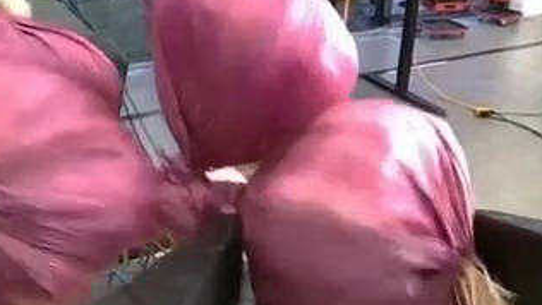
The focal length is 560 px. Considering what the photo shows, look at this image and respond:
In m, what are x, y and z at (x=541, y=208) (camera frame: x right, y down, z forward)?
(1.186, 0.244, 2.364)

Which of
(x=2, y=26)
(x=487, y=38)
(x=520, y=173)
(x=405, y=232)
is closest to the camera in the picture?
(x=405, y=232)

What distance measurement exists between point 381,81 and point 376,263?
3708mm

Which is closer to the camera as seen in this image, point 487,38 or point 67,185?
point 67,185

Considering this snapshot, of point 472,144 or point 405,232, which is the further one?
point 472,144

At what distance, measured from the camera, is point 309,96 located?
105 millimetres

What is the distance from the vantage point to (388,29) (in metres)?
4.62

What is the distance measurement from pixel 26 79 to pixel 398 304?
0.264 ft

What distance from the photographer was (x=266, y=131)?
10.6cm

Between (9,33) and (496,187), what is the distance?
2.65m

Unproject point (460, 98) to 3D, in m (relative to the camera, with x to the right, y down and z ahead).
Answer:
(1.206, -0.344, 3.448)

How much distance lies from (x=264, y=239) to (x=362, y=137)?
0.93 inches

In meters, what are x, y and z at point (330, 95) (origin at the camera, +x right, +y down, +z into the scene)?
(0.012, -0.011, 0.108)

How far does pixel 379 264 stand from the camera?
8.6 centimetres

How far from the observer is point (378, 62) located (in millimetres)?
3964

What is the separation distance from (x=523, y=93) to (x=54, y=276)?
12.615 feet

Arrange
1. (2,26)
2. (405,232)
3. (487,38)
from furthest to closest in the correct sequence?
(487,38) → (2,26) → (405,232)

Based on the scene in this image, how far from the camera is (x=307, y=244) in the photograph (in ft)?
0.29

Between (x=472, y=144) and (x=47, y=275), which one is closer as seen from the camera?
(x=47, y=275)

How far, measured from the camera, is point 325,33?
0.352 ft

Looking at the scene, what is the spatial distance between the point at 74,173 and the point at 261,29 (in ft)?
0.14

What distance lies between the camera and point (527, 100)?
3440 mm

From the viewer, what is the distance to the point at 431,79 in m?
3.71
